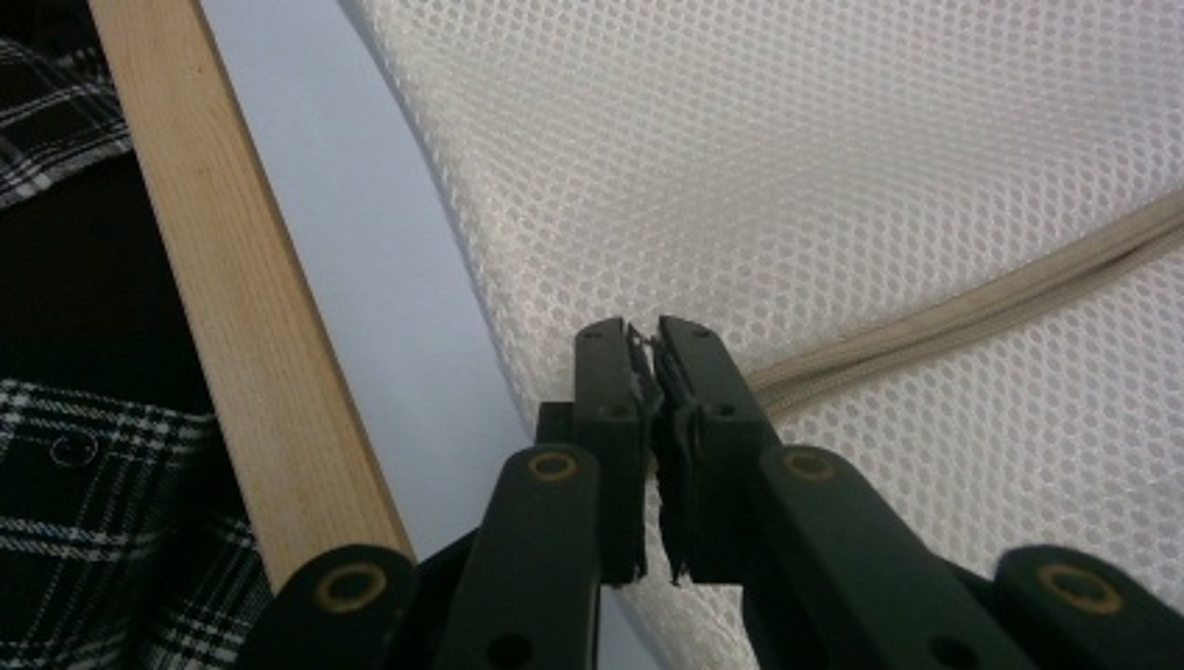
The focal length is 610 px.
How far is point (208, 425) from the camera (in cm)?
17.3
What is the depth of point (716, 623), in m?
0.100
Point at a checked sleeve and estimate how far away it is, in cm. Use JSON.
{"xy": [87, 420], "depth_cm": 16.3}
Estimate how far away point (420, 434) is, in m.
0.132
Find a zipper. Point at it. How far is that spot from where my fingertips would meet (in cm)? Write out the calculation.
Where the fingertips would meet: at (639, 369), depth ≈ 11.2 cm
Zipper: at (981, 297), depth ≈ 13.7 cm
Ahead = object depth - fingertip depth = 13.7 - 11.2 = 2.5 cm
Right of the fingertips ≈ 8.0 cm
Down from the fingertips ≈ -1.5 cm
Total distance = √(ahead² + right² + down²) = √(2.5² + 8.0² + (-1.5)²) = 8.5 cm
